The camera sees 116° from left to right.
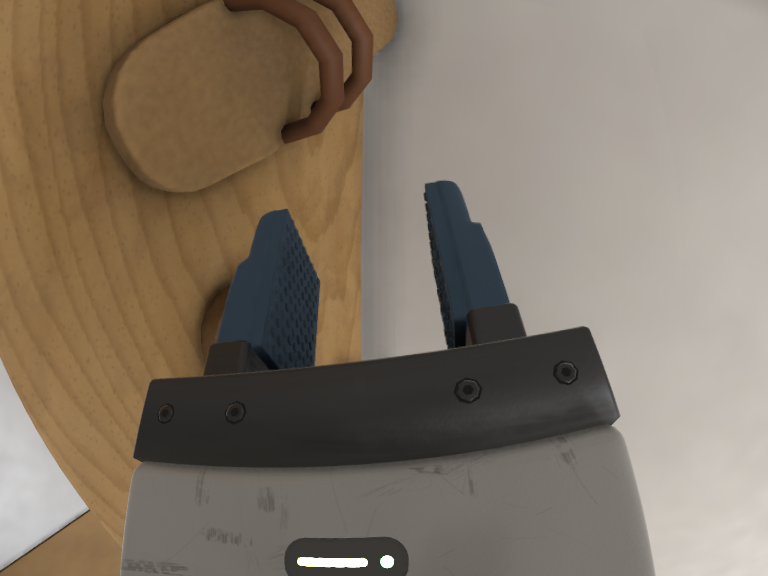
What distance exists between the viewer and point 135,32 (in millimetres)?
122

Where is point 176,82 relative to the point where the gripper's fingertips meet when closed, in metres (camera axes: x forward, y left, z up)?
(0.005, 0.087, 0.075)

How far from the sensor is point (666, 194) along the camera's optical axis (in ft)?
0.722

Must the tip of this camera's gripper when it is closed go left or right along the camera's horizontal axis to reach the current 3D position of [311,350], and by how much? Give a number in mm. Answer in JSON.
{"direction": "left", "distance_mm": 18}

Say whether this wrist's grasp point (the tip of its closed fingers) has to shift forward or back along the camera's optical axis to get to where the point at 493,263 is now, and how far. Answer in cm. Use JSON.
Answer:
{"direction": "back", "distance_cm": 4.3}

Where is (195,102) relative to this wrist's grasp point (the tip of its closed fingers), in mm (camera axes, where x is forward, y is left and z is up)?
(18, 82, 69)

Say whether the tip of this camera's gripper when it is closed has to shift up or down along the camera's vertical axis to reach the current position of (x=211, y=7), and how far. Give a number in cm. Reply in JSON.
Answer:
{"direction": "up", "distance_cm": 11.7}

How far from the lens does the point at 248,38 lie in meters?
0.160

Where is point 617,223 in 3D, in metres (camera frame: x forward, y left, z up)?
(0.248, -0.177, 0.049)

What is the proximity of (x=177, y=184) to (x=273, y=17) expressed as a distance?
0.355 feet

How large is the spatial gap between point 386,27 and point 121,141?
228 mm

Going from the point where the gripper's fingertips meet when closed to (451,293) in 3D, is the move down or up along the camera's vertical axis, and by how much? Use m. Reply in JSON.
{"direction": "down", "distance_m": 0.019}

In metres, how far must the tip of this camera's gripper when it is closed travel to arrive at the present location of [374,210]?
0.232

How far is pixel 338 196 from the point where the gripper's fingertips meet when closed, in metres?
0.179

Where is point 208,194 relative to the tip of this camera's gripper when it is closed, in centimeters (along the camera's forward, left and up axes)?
(6.1, 9.1, 3.4)

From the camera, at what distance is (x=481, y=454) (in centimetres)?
5.5

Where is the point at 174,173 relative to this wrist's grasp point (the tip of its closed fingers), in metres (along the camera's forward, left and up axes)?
(0.020, 0.089, 0.035)

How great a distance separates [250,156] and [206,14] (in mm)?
80

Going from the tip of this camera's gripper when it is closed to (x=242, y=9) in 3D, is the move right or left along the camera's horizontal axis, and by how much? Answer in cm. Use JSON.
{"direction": "left", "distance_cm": 6.2}

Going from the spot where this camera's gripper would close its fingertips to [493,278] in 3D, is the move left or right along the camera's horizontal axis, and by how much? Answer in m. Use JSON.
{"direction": "right", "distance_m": 0.031}
